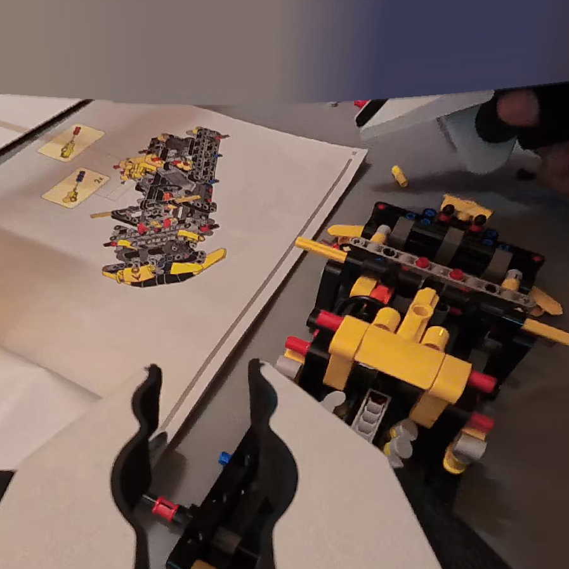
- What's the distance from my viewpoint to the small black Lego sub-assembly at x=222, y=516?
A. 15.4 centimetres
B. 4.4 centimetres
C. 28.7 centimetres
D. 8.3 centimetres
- A. 15.4 centimetres
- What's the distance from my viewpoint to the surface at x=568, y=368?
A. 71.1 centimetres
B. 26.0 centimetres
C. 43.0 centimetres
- B. 26.0 centimetres
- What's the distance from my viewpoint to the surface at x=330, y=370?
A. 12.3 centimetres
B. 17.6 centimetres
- B. 17.6 centimetres
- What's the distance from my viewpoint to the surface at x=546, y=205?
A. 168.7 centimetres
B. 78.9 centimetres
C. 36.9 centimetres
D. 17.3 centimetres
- C. 36.9 centimetres
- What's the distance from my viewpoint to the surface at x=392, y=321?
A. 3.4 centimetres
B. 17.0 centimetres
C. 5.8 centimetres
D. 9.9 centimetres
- B. 17.0 centimetres
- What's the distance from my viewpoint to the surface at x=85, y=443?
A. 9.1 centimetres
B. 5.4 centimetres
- A. 9.1 centimetres
